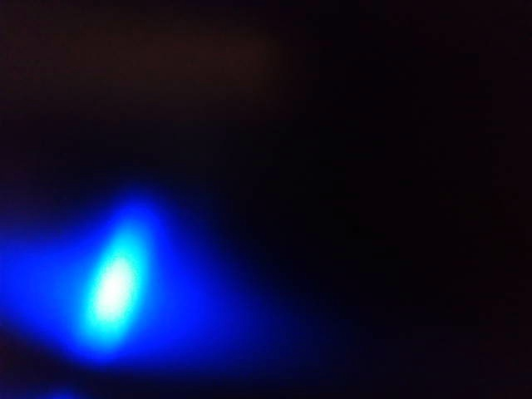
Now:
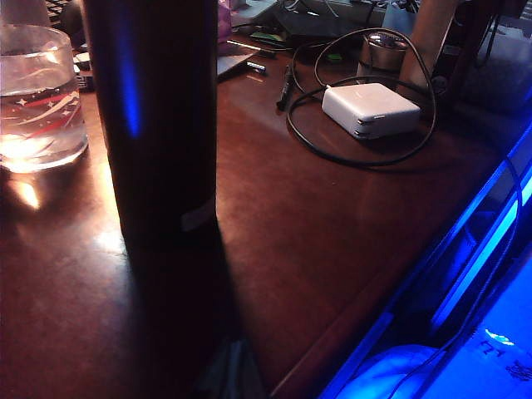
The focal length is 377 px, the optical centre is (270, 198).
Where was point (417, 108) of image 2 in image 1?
out of view
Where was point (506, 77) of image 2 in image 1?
out of view
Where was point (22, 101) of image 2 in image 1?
out of view
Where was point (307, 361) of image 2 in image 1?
out of view
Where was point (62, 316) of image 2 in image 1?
out of view
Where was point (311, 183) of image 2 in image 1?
out of view
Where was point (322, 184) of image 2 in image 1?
out of view
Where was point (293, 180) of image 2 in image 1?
out of view
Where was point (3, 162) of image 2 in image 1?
out of view
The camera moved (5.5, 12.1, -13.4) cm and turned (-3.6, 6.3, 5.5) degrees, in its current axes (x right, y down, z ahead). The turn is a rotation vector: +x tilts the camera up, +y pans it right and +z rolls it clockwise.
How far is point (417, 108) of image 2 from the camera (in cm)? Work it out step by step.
Same point in image 1: out of view, so can't triangulate
Depth ≈ 40.2 cm
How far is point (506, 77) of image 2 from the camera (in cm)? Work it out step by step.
Same point in image 1: out of view, so can't triangulate
Depth ≈ 47.6 cm
